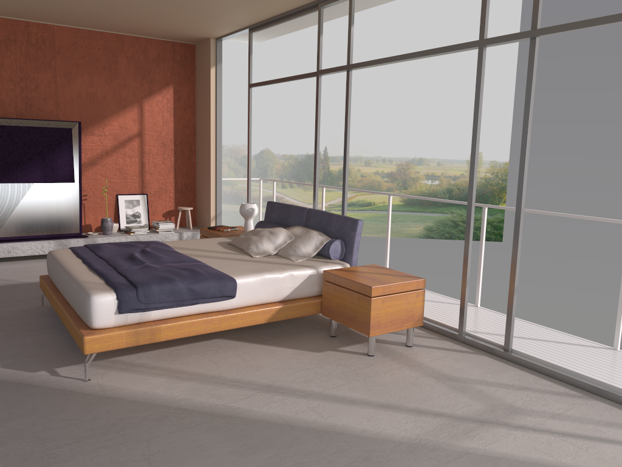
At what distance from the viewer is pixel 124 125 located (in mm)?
8025

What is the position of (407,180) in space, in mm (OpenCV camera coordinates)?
(4435, -2433, 24658)

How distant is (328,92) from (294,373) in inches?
864

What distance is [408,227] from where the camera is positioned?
81.9ft

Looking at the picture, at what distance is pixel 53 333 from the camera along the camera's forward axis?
4.44 metres

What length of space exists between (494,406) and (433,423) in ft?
1.62

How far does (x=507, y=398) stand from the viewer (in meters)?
3.48

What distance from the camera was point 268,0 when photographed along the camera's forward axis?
232 inches

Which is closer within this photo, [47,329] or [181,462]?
[181,462]

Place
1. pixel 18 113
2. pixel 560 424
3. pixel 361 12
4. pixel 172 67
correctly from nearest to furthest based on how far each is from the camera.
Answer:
1. pixel 560 424
2. pixel 18 113
3. pixel 172 67
4. pixel 361 12

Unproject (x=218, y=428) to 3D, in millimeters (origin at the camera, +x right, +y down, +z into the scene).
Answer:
(-513, 1088, 3000)

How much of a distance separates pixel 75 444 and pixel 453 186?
23253mm

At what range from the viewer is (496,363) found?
13.3 ft

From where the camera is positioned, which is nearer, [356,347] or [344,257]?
[356,347]

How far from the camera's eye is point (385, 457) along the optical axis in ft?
9.06

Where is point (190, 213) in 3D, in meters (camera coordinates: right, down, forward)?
(-1.97, -0.33, 8.79)

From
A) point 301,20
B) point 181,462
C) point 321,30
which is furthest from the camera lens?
point 301,20

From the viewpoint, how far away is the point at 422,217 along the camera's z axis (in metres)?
24.8

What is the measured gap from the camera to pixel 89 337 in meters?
3.53

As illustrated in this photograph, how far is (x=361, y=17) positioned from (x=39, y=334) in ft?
73.7

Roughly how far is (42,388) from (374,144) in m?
22.2

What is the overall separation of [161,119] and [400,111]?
17.5 meters

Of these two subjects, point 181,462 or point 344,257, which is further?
point 344,257
